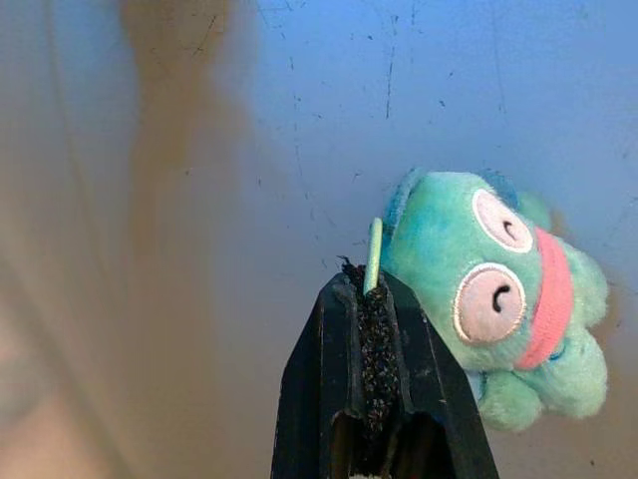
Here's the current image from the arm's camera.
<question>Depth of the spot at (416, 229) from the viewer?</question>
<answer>roughly 11.5 cm</answer>
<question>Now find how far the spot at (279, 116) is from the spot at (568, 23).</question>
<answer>roughly 13.0 cm</answer>
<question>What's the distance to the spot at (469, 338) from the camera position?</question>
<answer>roughly 10.7 cm</answer>
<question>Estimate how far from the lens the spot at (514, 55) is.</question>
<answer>roughly 14.7 cm</answer>
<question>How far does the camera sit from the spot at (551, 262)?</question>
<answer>roughly 11.7 cm</answer>
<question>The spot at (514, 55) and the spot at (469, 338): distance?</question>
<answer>roughly 10.7 cm</answer>
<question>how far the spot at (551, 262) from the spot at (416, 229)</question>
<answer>roughly 4.1 cm</answer>
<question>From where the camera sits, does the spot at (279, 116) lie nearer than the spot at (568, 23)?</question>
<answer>no</answer>
